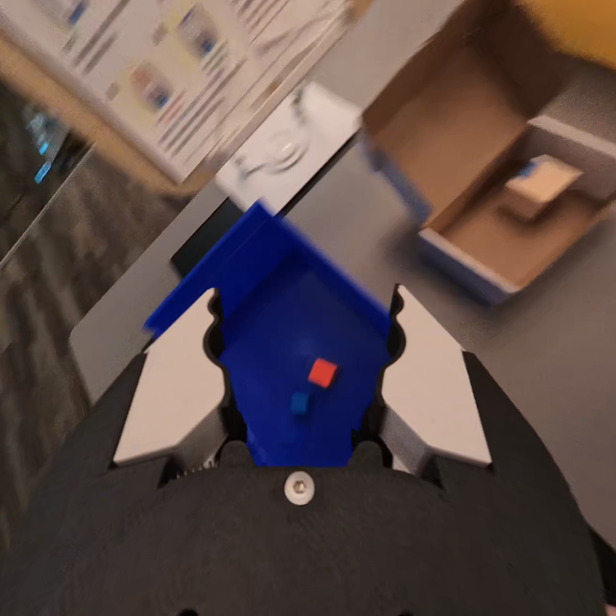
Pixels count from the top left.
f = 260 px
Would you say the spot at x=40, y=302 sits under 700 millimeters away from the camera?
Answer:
nope
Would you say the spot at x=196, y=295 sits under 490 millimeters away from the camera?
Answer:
yep
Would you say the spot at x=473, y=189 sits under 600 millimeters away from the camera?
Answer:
yep
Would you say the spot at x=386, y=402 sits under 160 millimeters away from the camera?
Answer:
yep
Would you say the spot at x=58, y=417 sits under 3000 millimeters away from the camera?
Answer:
yep
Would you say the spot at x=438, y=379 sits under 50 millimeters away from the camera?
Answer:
nope
